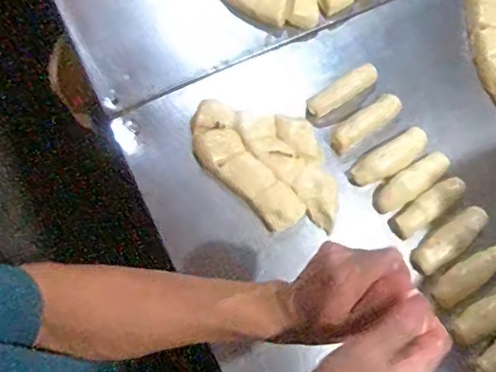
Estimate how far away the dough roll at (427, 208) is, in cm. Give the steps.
Endpoints: (393, 232), (463, 180)
Actual size ≈ 10.6 cm
Apparent size = √((463 − 393)² + (232 − 180)²) = 87 px
Focal length ≈ 520 px
Distance from the camera = focal length × actual size ÷ apparent size = 520 × 10.6 ÷ 87 = 63.4 cm
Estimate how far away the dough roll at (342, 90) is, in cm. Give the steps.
Endpoints: (307, 112), (376, 68)
Actual size ≈ 10.7 cm
Apparent size = √((376 − 307)² + (112 − 68)²) = 82 px
Distance from the camera = focal length × actual size ÷ apparent size = 520 × 10.7 ÷ 82 = 67.9 cm
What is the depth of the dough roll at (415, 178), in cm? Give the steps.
Endpoints: (375, 209), (446, 156)
Actual size ≈ 11.0 cm
Apparent size = √((446 − 375)² + (209 − 156)²) = 89 px
Distance from the camera = focal length × actual size ÷ apparent size = 520 × 11.0 ÷ 89 = 64.3 cm
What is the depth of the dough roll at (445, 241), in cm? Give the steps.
Endpoints: (414, 267), (487, 213)
Actual size ≈ 10.9 cm
Apparent size = √((487 − 414)² + (267 − 213)²) = 91 px
Distance from the camera = focal length × actual size ÷ apparent size = 520 × 10.9 ÷ 91 = 62.3 cm
